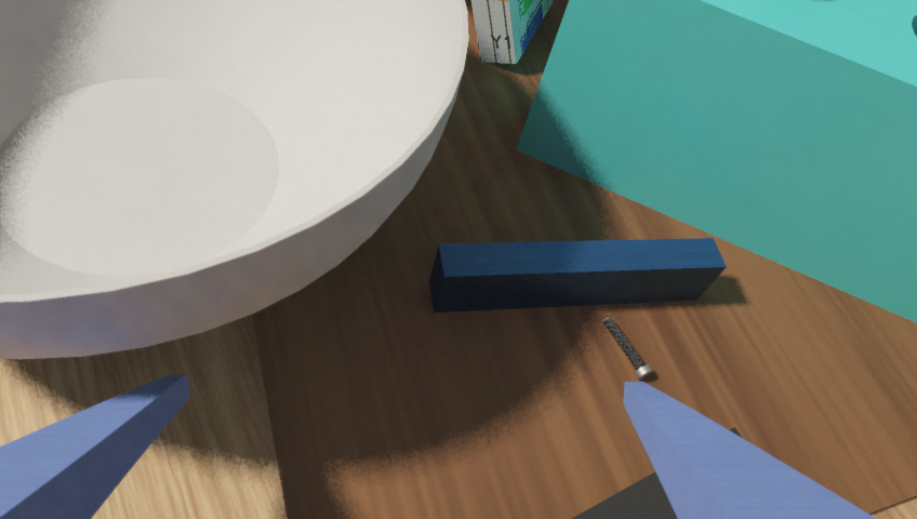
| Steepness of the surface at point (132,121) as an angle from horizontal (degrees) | 0 |
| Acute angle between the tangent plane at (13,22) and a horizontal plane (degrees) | 38 |
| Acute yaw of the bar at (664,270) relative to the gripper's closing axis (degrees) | 10 |
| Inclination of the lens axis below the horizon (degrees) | 53 |
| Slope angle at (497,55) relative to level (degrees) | 90 |
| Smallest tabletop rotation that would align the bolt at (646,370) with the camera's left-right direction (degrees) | 62 |
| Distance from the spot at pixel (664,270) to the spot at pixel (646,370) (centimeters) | 2.8 |
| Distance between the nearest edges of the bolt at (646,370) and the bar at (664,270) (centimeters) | 0.6 |
